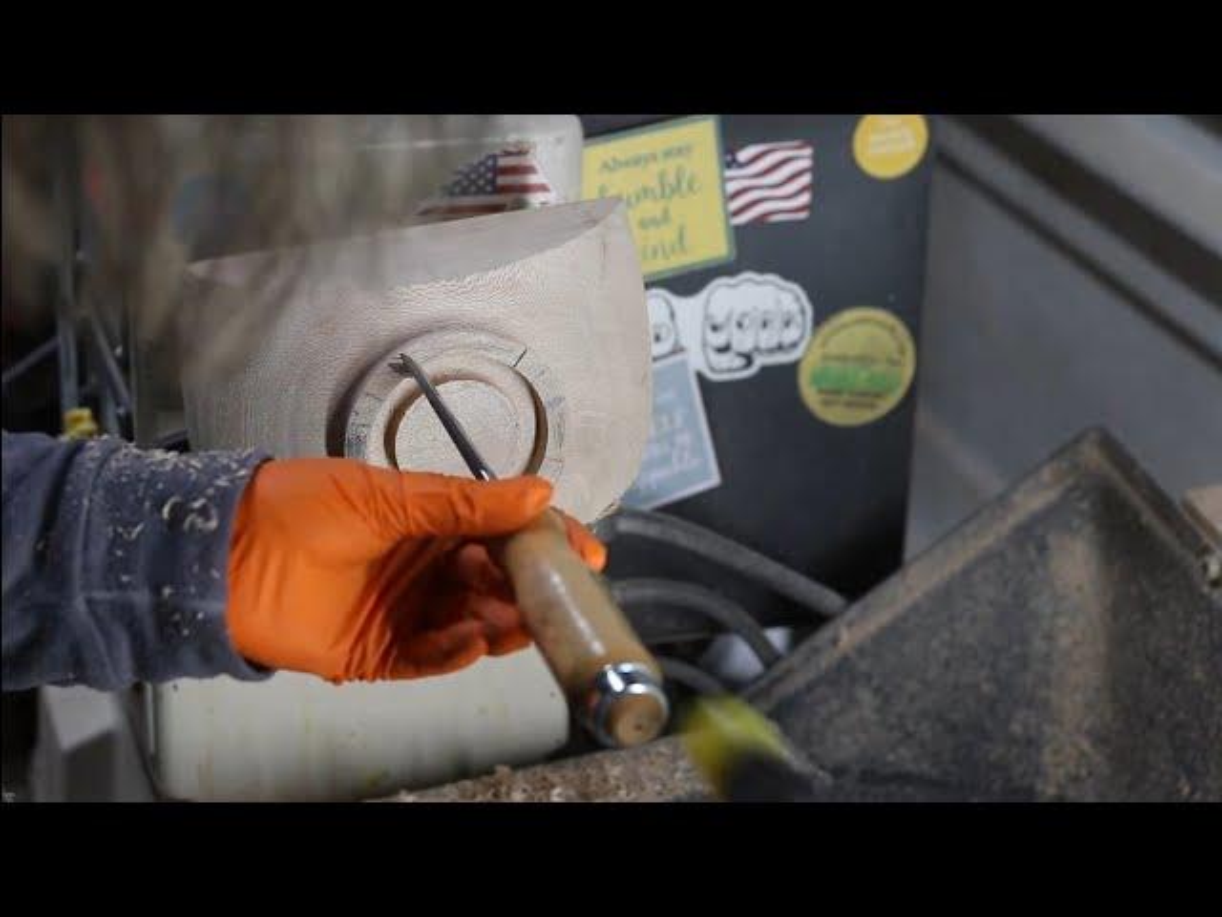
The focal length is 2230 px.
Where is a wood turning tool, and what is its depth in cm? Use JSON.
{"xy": [568, 610], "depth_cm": 92.4}
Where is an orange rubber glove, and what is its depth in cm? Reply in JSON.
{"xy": [379, 570], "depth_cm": 106.7}
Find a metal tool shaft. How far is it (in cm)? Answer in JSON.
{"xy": [445, 419], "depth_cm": 99.1}
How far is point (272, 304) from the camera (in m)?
0.962
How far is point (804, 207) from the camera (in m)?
1.593
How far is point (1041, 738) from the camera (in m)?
1.563
